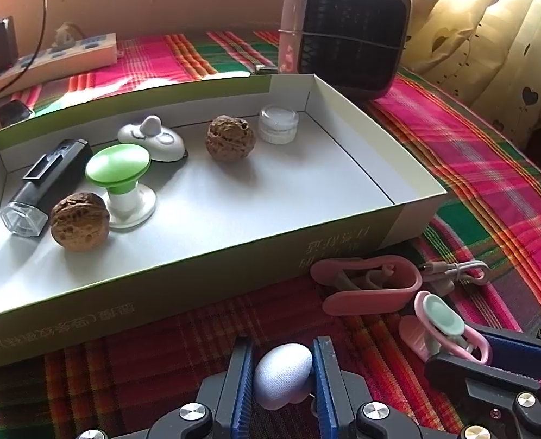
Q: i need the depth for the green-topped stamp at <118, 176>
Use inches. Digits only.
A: 5.6
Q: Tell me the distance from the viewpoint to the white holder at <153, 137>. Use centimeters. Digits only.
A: 18.3
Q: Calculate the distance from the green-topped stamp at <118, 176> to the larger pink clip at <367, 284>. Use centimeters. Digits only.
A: 12.4
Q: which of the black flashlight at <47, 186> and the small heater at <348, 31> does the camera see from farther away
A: small heater
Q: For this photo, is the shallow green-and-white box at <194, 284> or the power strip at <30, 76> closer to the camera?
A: shallow green-and-white box
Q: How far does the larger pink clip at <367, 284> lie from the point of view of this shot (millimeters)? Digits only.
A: 144
